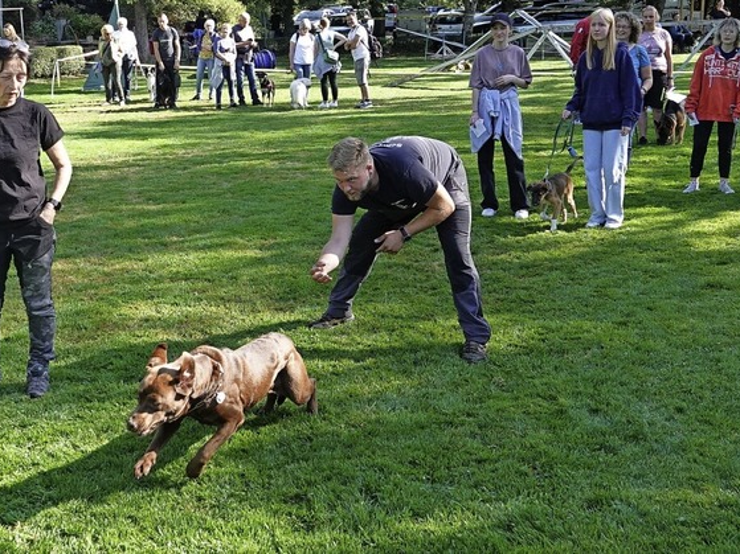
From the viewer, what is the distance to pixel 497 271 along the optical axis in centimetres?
783

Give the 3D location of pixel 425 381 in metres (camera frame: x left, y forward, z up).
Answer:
(-0.35, 5.51, -0.66)

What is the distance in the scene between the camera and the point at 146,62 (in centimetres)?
3360

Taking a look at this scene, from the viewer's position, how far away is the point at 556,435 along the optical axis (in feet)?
15.5

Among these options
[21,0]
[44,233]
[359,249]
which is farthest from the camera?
[21,0]

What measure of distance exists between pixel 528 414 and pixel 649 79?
713cm

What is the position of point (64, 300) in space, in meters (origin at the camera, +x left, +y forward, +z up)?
(2.51, 7.09, -0.20)

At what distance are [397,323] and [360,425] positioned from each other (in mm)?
1751

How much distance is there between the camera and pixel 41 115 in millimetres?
4999

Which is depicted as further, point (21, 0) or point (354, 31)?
point (21, 0)

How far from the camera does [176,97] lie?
20.4 metres

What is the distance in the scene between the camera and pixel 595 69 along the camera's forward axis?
8391 mm

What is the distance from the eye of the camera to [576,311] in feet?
22.2

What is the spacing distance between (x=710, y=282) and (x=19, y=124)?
5.50 metres

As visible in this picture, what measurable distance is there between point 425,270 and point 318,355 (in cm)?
220

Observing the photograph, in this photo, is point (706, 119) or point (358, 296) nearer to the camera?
point (358, 296)

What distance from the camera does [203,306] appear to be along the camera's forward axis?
6962mm

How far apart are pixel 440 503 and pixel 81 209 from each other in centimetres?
747

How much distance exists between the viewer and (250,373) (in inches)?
173

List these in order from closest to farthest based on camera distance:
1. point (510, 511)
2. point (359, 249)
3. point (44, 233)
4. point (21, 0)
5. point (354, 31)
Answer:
point (510, 511) → point (44, 233) → point (359, 249) → point (354, 31) → point (21, 0)

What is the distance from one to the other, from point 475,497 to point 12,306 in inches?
179

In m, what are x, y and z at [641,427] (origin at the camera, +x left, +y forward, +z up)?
(-1.49, 4.78, -0.83)

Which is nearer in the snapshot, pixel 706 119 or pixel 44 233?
pixel 44 233
